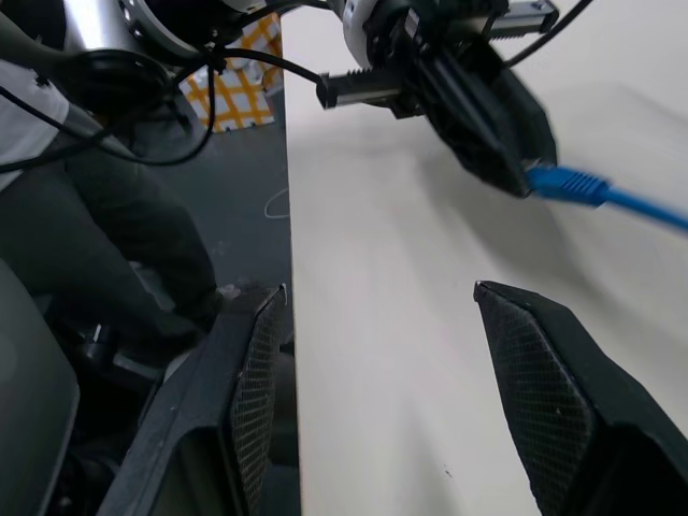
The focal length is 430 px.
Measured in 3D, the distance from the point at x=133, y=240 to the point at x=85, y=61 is 666mm.
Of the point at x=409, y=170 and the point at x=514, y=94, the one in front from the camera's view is the point at x=514, y=94.
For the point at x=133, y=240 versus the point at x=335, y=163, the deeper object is the point at x=133, y=240.
